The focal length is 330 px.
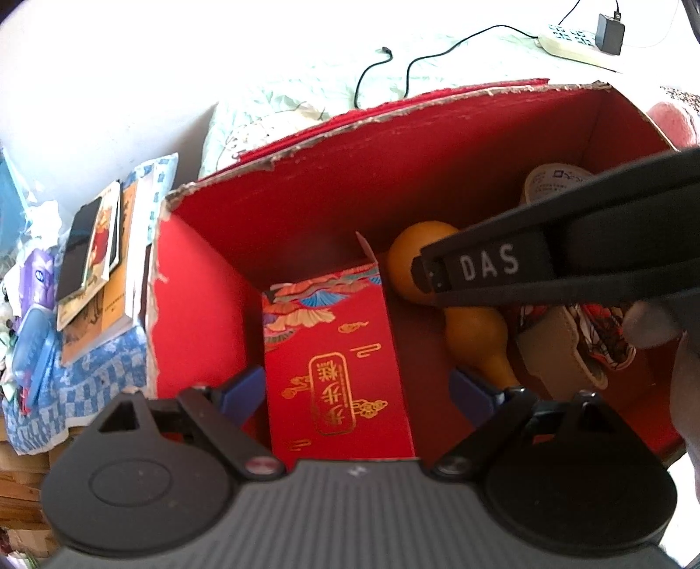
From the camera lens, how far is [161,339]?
0.390ft

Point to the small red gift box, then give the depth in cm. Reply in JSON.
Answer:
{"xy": [337, 358], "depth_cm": 17.7}

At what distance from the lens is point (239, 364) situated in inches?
7.28

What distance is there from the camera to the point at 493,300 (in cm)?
6.6

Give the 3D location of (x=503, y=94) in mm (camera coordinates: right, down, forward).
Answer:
(76, -104, 137)

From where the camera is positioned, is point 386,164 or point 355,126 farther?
point 386,164

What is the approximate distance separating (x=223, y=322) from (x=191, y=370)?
0.168 ft

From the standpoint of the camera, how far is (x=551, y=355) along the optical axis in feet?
0.54

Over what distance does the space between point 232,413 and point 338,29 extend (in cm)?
53.7

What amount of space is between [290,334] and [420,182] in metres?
0.12

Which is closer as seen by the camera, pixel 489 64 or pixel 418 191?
pixel 418 191

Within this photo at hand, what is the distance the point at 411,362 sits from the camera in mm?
206

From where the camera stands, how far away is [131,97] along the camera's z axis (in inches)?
14.57

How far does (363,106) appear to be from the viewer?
13.68 inches

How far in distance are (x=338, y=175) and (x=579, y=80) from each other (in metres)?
0.43

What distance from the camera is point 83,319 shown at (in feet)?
1.01

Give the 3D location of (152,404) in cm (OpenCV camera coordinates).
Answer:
(-6.5, 3.5, 8.1)

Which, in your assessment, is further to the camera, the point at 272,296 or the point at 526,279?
the point at 272,296
